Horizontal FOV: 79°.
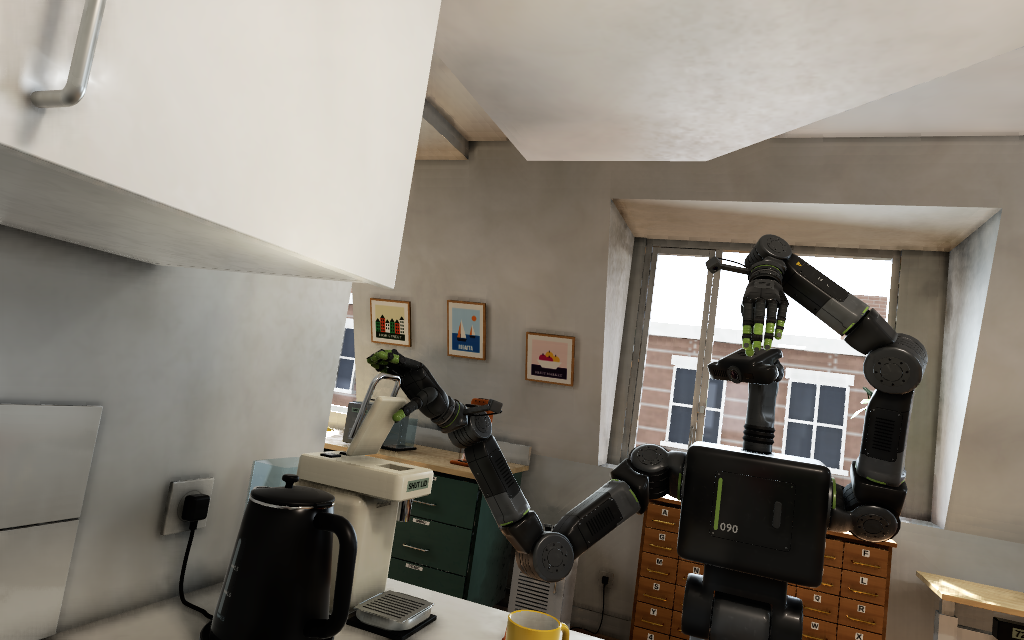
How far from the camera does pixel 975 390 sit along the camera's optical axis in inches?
115.70

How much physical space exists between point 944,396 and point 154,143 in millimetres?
3868

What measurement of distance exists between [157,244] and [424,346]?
3.334 metres

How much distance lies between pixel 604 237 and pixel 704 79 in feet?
5.646

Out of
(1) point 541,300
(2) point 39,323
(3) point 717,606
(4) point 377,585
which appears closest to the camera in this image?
(2) point 39,323

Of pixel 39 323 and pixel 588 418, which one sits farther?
pixel 588 418

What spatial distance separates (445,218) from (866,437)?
9.643ft

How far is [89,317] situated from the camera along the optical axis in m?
0.848

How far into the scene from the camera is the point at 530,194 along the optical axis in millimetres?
3572

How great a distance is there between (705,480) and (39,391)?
1.182 m

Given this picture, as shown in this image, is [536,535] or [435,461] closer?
[536,535]

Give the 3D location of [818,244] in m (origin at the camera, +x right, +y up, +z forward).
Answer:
(1.815, 0.447, 3.703)

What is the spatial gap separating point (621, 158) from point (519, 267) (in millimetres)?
1368

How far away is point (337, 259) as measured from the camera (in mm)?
671

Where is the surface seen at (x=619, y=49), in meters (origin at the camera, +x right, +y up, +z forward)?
(0.286, 0.720, 1.664)

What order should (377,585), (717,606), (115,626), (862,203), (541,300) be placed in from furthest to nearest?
(541,300) > (862,203) > (717,606) > (377,585) > (115,626)

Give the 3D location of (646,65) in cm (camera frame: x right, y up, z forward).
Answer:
(37.1, 70.2, 172.3)

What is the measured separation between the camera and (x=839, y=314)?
1.175 meters

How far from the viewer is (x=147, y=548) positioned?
0.966 metres

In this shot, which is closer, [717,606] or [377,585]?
[377,585]

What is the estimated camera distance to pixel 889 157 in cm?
288.7

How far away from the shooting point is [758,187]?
311.9cm

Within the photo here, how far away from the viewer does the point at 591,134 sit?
222.7 centimetres
